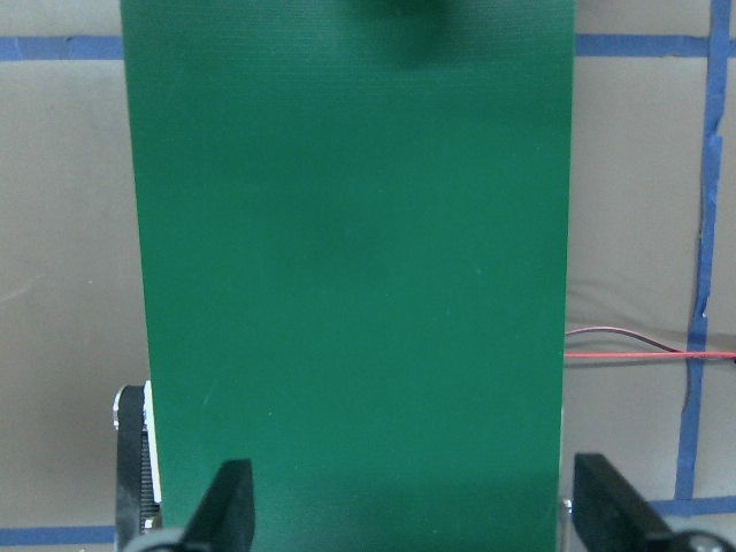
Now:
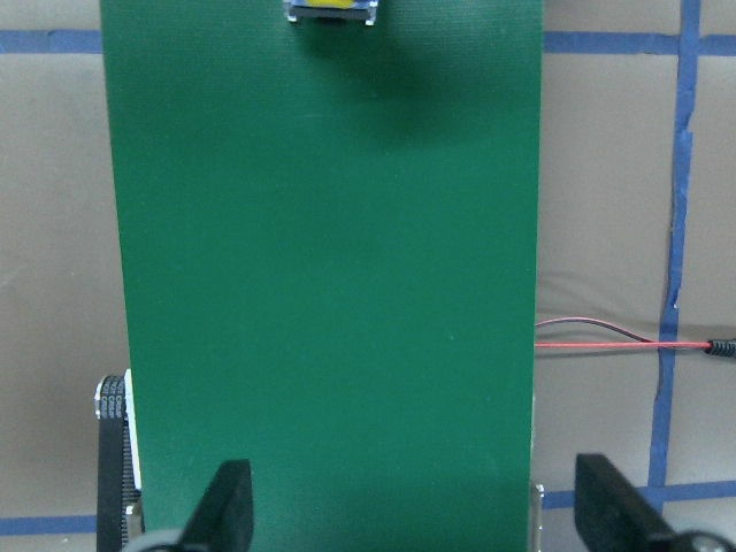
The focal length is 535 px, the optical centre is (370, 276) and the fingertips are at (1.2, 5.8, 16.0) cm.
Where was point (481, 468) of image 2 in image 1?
[506, 474]
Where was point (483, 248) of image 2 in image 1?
[512, 257]
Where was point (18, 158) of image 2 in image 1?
[37, 165]
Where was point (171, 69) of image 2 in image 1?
[192, 78]
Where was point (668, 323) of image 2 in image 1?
[696, 333]
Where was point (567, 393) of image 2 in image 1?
[593, 404]
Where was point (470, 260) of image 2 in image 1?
[499, 269]
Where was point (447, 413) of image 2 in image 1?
[473, 421]
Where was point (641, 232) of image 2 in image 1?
[668, 240]
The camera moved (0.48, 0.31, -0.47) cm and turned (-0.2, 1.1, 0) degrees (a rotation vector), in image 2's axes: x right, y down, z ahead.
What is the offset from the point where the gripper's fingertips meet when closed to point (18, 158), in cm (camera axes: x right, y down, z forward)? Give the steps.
Same point in image 1: (37, 165)
Lens distortion: small
Without the rotation = (37, 165) rotated by (0.2, -1.1, 0) degrees = (22, 162)
Parallax in x = 22 - 18 = 4 px, too small to triangulate
Estimated depth: about 24.8 cm
Right of the camera = (x - centre x) * depth / focal length = (18 - 370) * 24.8 / 535 = -16.3 cm
Down from the camera = (y - centre y) * depth / focal length = (158 - 276) * 24.8 / 535 = -5.5 cm
From the fingertips = (right, down, depth) - fingertips = (-16.3, -5.5, 24.8) - (1.2, 5.8, 16.0) = (-17.5, -11.3, 8.8) cm
Between the fingers? no
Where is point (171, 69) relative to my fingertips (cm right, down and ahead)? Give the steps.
Same point in image 1: (192, 78)
Lens distortion: small
Without the rotation = (192, 78) rotated by (0.2, -1.1, 0) degrees = (180, 75)
Parallax in x = 180 - 171 = 9 px, too small to triangulate
Estimated depth: about 17.8 cm
Right of the camera = (x - centre x) * depth / focal length = (171 - 370) * 17.8 / 535 = -6.6 cm
Down from the camera = (y - centre y) * depth / focal length = (69 - 276) * 17.8 / 535 = -6.9 cm
From the fingertips = (right, down, depth) - fingertips = (-6.6, -6.9, 17.8) - (1.2, 5.8, 16.0) = (-7.8, -12.7, 1.8) cm
Between the fingers? no
